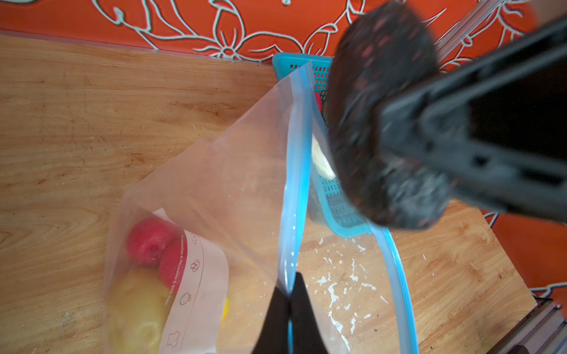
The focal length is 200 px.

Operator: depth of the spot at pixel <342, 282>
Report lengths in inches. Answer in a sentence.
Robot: The spot at pixel <342, 282> sits 14 inches from the camera.
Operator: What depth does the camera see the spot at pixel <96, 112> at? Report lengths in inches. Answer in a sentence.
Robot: In this image, the depth of the spot at pixel <96, 112> is roughly 13 inches.
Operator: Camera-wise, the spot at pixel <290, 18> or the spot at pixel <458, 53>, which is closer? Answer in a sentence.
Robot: Between the spot at pixel <290, 18> and the spot at pixel <458, 53>, the lens is nearest to the spot at pixel <290, 18>.
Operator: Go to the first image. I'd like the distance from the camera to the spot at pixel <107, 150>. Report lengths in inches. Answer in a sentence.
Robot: From the look of it, the spot at pixel <107, 150> is 13 inches from the camera.
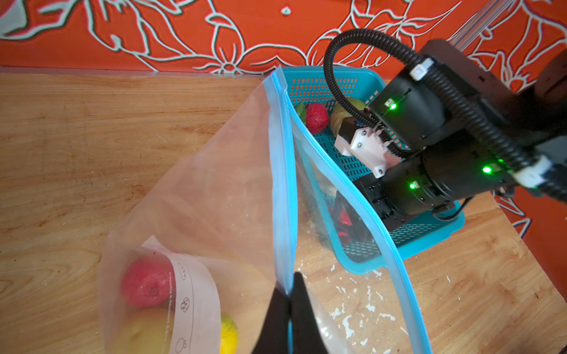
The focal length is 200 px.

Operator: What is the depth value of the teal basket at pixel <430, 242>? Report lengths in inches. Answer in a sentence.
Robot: Looking through the camera, the teal basket at pixel <430, 242> is about 12 inches away.
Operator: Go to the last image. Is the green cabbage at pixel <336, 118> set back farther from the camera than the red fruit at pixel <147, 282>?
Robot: yes
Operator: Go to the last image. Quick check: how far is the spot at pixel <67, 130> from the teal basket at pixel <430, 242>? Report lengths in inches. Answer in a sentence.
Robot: The Euclidean distance from the spot at pixel <67, 130> to the teal basket at pixel <430, 242> measures 24 inches.
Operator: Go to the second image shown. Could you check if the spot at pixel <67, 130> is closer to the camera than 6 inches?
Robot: no
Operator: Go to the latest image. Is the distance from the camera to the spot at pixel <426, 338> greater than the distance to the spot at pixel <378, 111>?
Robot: no
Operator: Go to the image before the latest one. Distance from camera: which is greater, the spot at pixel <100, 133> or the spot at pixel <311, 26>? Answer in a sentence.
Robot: Of the spot at pixel <100, 133> and the spot at pixel <311, 26>, the one farther from the camera is the spot at pixel <311, 26>.
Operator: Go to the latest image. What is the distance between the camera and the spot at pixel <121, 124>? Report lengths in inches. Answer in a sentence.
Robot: The z-distance from the camera to the spot at pixel <121, 124> is 14 inches.
